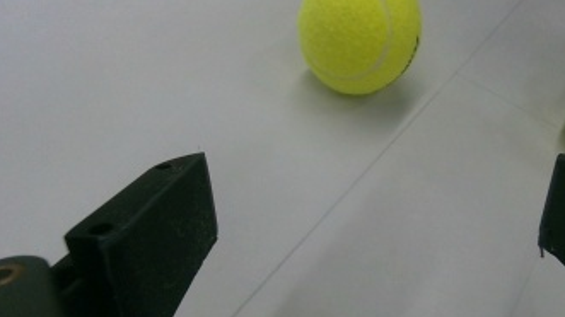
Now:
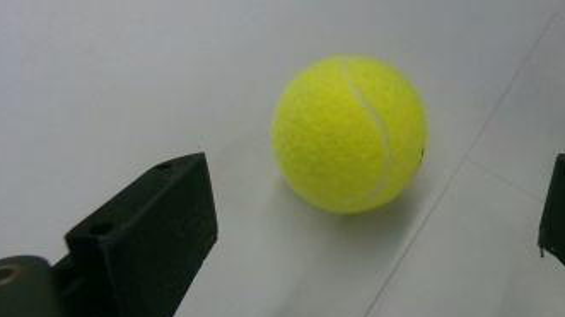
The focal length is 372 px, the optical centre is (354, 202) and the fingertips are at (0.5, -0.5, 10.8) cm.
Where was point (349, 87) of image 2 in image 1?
out of view
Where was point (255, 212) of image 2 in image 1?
[281, 96]
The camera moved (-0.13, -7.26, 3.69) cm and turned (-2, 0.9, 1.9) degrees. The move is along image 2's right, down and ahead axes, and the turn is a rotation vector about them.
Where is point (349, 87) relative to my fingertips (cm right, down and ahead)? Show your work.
Same point in image 1: out of view, so can't triangulate
Depth by eye ≈ 13.2 cm
Right of the camera = (x - centre x) × depth / focal length = (349 - 354) × 13.2 / 372 = -0.2 cm
Down from the camera = (y - centre y) × depth / focal length = (87 - 202) × 13.2 / 372 = -4.1 cm
Offset = (right, down, depth) - fingertips = (-0.2, -4.1, 13.2) - (0.5, -0.5, 10.8) = (-0.7, -3.6, 2.4) cm
Between the fingers? no
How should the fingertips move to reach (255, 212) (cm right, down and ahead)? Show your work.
Same point in image 1: (281, 96)
Lens distortion: small
Corrected for the turn = (281, 96) rotated by (2, -0.9, -1.9) degrees = (270, 84)
Shift in y = 84 - 212 = -128 px
Pixels from centre = 84 - 202 = -118 px
Depth = (focal length × move down - pixels from centre × move ahead) / shift = (372 × (-7.26) - (-118) × 3.69) / (-128) = (-2700.72 - (-435.42)) / (-128) = -2265.3 / (-128) = 17.7 cm
Right of the camera = (x - centre x) × depth / focal length = (255 - 354) × 17.7 / 372 = -4.7 cm
Down from the camera = (y - centre y) × depth / focal length = (212 - 202) × 17.7 / 372 = 0.5 cm
Offset = (right, down, depth) - fingertips = (-4.7, 0.5, 17.7) - (0.5, -0.5, 10.8) = (-5.2, 1.0, 6.9) cm
Between the fingers? no
